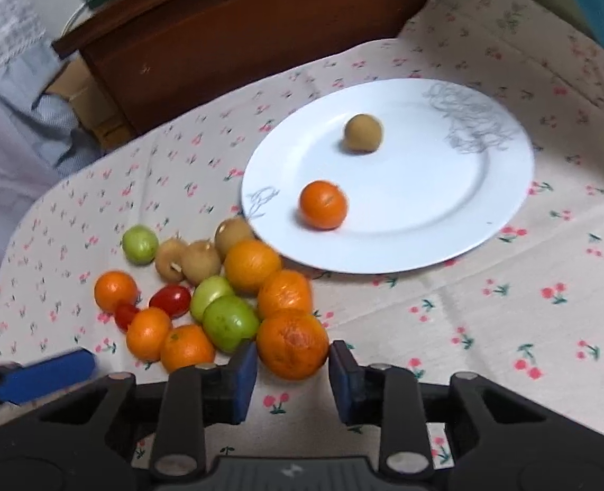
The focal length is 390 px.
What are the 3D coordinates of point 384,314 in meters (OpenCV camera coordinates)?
(0.043, 0.035, 0.198)

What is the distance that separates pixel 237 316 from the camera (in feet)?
0.659

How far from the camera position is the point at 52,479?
1.73 inches

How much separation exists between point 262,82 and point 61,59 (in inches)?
10.53

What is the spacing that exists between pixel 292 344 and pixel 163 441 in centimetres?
8.3

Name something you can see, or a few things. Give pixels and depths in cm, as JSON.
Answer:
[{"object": "wooden headboard", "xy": [270, 23], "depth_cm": 40.4}, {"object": "cherry-print cloth", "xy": [560, 324], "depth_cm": 16.1}, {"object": "white plate", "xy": [497, 217], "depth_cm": 20.1}, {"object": "small orange", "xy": [323, 205], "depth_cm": 22.9}, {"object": "big orange", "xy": [291, 346], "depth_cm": 14.1}, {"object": "brown round fruit", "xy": [363, 133], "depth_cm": 27.1}]

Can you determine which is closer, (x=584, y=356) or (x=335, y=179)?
(x=584, y=356)

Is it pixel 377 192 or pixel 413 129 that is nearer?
pixel 377 192

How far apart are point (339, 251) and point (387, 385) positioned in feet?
0.459

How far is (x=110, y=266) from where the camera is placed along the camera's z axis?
11.87 inches

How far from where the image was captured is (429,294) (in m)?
0.197

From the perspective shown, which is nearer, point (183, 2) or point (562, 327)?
point (562, 327)

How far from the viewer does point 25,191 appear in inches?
23.04

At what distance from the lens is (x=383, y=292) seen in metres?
0.209

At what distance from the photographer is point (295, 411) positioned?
0.180 m

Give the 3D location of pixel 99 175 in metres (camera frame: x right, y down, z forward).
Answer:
(-0.238, -0.084, 0.417)

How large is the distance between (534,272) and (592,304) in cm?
3.8

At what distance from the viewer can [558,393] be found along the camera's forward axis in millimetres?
140
